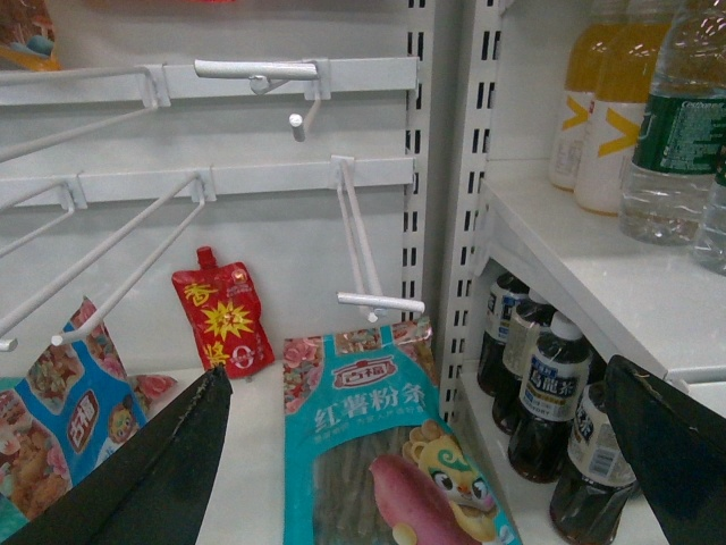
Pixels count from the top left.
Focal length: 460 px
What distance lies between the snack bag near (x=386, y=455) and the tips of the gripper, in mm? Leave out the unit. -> 358
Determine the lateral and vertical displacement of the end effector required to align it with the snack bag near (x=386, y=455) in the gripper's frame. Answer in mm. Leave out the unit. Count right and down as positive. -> (3, 287)
